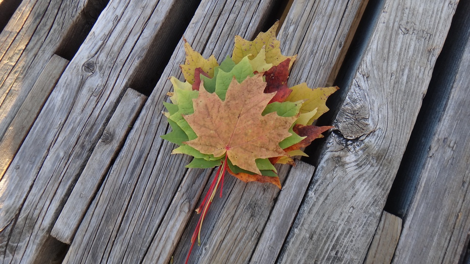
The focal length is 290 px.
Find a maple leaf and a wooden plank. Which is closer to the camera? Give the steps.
Maple leaf: at (238, 124), depth ≈ 28.5 cm
Wooden plank: at (97, 166), depth ≈ 35.1 cm
Depths: 28.5 < 35.1
Closer to the camera: maple leaf
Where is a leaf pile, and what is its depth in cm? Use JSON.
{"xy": [242, 112], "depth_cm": 28.5}
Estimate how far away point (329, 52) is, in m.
0.363
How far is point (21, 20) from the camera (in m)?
0.404
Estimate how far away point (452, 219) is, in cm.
33.3
